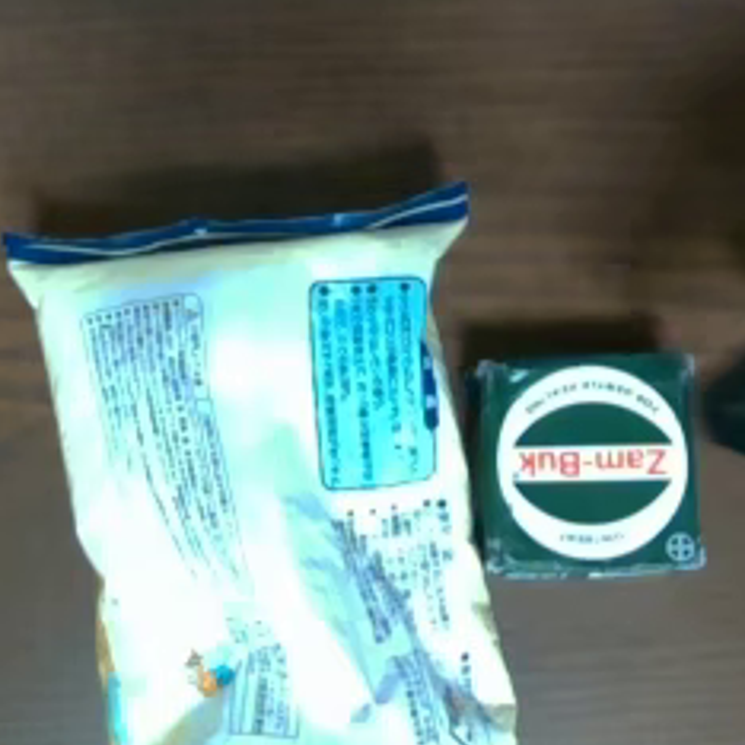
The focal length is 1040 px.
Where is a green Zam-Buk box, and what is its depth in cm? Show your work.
Pixel: (587, 447)
Edges: (581, 357), (592, 573)
Apparent size = √((592 - 581)² + (573 - 357)²) = 216 px
True size ≈ 6.2 cm
Depth = focal length × true size / apparent size = 1040 × 6.2 / 216 = 29.9 cm
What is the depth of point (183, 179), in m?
0.332
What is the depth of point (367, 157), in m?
0.332
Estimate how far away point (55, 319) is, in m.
0.291
